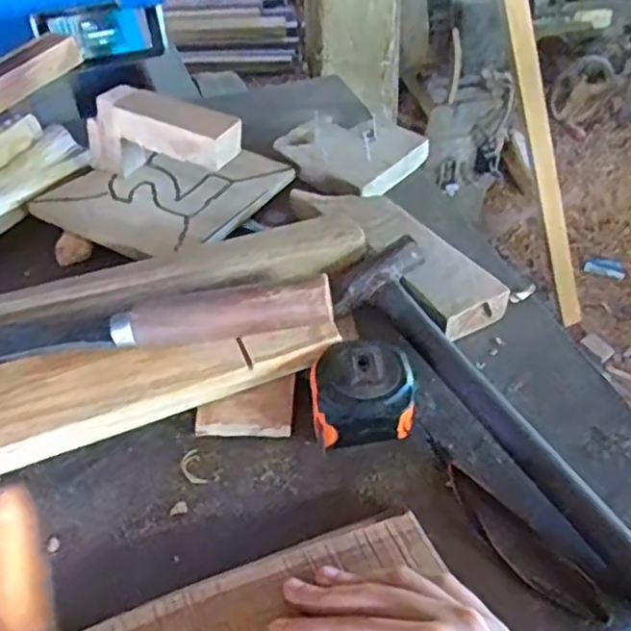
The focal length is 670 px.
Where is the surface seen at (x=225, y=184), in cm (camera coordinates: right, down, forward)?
(-8.0, -11.6, 59.2)

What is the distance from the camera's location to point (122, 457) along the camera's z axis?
0.41m

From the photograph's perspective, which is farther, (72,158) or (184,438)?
(72,158)

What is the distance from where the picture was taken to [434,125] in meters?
1.46

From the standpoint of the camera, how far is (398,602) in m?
0.30

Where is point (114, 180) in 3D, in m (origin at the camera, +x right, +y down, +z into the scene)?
(-0.174, -0.118, 0.581)

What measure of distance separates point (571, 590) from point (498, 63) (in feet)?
4.35

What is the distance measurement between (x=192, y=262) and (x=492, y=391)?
0.22m

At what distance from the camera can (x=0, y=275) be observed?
0.53 meters

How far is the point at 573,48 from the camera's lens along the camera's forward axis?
2.03 metres

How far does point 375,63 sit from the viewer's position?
1.27 m

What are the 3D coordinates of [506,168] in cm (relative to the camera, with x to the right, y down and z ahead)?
(52.9, -40.7, 185.1)

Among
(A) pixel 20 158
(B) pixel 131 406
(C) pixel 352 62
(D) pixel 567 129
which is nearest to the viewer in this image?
(B) pixel 131 406

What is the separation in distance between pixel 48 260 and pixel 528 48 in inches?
38.80

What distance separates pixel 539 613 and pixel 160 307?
266 mm

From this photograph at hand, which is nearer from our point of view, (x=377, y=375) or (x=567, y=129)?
(x=377, y=375)

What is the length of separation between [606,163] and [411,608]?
6.220ft

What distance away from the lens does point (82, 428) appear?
37.3 cm

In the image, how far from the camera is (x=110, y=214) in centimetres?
54.6

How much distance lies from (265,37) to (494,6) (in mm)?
1529

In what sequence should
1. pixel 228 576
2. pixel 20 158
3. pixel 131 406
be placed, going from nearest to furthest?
pixel 228 576 → pixel 131 406 → pixel 20 158

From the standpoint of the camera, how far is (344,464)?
1.334ft

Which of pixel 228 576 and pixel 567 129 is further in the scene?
pixel 567 129
